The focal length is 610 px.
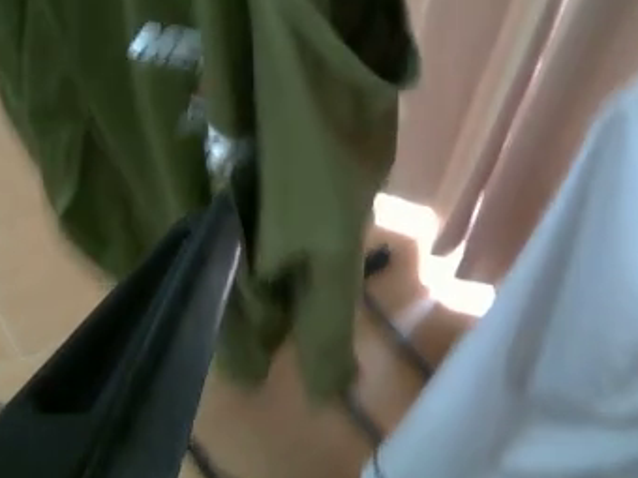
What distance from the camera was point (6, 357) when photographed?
1.173 metres

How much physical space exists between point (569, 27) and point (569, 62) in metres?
0.048

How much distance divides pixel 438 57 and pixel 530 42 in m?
0.165

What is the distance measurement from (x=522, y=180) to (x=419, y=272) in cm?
31.8

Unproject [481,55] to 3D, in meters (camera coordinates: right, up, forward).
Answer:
(0.235, 0.267, 0.862)

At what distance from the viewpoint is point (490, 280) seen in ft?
3.697

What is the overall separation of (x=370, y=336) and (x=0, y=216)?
794mm

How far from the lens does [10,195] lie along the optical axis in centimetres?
137.1

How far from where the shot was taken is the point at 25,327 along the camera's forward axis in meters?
1.204

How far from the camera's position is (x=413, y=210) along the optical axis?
1.172m

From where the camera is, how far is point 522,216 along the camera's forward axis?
3.153 ft

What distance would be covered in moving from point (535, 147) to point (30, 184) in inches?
41.67

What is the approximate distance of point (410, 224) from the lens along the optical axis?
118.2 centimetres

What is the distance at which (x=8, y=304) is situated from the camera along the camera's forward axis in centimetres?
123.1

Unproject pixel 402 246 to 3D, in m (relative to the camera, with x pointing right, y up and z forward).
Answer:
(0.165, -0.014, 1.190)

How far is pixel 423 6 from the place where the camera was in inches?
34.50

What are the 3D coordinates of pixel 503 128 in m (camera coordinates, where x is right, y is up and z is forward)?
(0.277, 0.167, 0.889)
